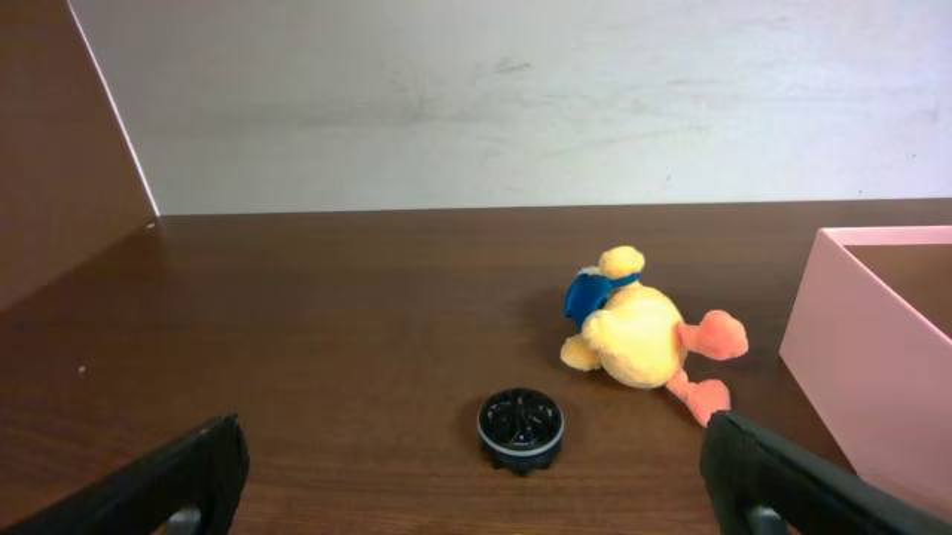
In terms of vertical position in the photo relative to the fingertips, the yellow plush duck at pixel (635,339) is further up.
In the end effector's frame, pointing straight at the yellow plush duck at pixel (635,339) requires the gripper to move down.
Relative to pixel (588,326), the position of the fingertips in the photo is lower.
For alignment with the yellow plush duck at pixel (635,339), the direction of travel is right.
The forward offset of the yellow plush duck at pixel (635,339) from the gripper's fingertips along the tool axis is 0.18 meters.
